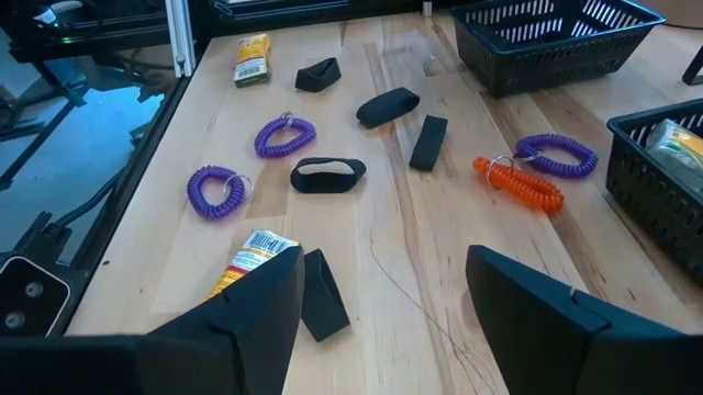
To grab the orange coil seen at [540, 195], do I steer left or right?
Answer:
right
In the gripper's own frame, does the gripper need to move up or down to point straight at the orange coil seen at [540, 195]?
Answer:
The gripper should go down.
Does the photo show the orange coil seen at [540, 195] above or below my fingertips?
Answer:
In the photo, the orange coil seen at [540, 195] is above the fingertips.
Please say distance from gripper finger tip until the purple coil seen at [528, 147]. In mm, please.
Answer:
Looks like 215 millimeters.
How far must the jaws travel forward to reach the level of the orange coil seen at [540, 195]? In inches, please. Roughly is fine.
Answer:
Around 5 inches to go.
